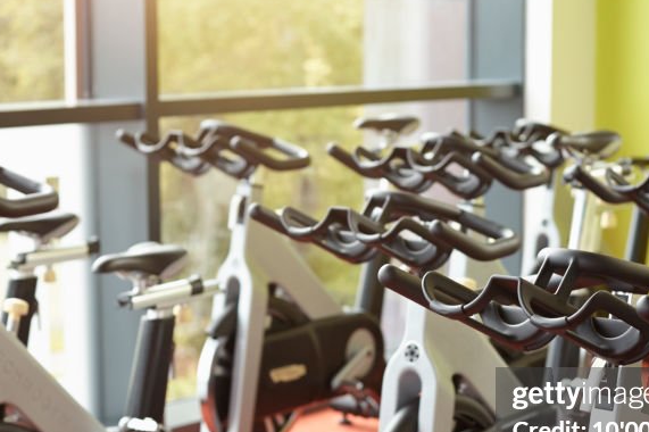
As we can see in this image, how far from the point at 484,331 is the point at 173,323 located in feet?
4.71

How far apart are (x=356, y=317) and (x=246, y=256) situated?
451mm

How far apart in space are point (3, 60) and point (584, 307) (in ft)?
9.83

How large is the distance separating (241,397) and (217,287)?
0.68 meters

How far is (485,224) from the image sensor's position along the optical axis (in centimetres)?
299

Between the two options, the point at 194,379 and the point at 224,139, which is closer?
the point at 224,139

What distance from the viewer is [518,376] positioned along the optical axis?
12.4ft

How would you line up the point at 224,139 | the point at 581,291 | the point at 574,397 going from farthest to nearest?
1. the point at 224,139
2. the point at 574,397
3. the point at 581,291

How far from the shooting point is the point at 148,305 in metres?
3.17

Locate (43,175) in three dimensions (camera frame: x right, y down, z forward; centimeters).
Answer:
(-91, -13, 453)

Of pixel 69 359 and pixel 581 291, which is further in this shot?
pixel 69 359

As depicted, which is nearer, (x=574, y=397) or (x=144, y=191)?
(x=574, y=397)

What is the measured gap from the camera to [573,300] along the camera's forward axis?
82.0 inches

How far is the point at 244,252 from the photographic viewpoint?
159 inches

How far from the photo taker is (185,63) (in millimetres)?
4829

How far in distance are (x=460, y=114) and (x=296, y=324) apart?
2.05 m

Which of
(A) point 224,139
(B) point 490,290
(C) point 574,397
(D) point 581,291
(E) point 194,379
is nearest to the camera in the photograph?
(B) point 490,290

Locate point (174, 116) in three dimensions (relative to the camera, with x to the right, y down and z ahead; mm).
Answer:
(-497, -329, 4604)

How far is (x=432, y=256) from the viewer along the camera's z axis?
2.81 m

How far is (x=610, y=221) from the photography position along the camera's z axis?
382 cm

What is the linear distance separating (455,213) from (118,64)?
1843 mm

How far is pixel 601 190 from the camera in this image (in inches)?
132

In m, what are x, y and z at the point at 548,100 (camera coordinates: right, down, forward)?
(0.92, -0.48, 5.66)
